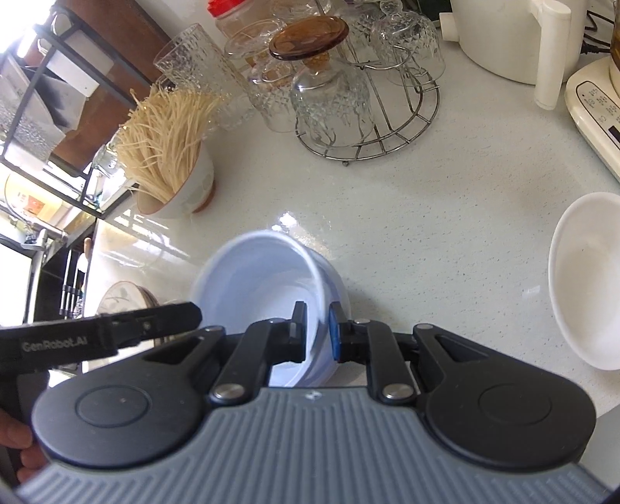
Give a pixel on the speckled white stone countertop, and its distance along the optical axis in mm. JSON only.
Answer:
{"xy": [446, 217], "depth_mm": 218}

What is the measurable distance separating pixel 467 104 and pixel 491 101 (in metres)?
0.029

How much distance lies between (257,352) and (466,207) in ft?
0.678

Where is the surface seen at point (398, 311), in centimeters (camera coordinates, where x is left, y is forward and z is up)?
(-6.4, 20.8, -5.6)

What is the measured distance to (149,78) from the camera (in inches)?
14.07

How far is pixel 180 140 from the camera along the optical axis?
0.921 feet

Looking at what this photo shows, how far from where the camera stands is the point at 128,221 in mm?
439

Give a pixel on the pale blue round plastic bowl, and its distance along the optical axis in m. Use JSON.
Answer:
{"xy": [267, 295], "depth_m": 0.197}

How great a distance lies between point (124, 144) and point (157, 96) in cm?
7.3

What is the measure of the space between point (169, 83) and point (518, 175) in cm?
40.4

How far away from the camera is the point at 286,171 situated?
309 mm

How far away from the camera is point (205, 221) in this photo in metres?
0.338

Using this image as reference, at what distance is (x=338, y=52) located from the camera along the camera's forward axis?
178 mm

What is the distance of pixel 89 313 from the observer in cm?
41.2

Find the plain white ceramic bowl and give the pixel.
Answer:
(589, 287)

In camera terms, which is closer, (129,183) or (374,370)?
(374,370)

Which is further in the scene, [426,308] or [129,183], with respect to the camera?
[129,183]

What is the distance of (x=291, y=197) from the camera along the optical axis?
11.53 inches

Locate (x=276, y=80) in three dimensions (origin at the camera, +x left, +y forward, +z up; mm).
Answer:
(33, 229, 142)

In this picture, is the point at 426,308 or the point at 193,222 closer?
the point at 426,308
